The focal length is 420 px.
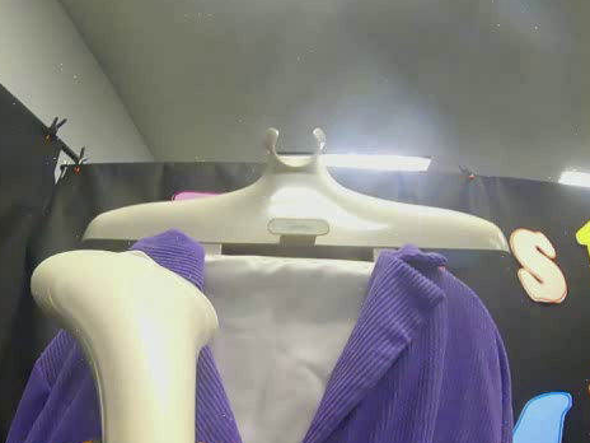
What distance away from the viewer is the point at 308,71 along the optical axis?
8.107 ft

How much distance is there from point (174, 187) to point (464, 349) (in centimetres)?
99.2

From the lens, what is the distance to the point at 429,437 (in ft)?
0.678

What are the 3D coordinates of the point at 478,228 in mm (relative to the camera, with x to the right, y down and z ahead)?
(171, 2, 356)

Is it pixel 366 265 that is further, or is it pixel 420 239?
pixel 420 239

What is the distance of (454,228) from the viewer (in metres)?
0.352

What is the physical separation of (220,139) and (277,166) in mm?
2872

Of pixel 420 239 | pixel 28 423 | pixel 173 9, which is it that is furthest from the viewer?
pixel 173 9

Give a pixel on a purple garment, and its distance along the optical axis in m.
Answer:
[413, 400], 0.225 m

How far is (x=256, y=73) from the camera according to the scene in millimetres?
2490

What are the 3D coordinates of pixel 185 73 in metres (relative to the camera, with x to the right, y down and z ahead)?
(-0.629, -1.103, 2.470)

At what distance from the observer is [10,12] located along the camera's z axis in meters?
1.322

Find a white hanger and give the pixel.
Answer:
(300, 217)

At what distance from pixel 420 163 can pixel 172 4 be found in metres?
2.134

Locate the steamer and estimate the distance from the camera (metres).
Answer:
(140, 400), 0.114 metres

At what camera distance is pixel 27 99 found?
1497 mm

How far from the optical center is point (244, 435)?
0.724ft

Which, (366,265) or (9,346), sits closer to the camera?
(366,265)

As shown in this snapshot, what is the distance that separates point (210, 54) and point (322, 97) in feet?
2.582

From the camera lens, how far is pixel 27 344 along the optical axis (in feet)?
2.394
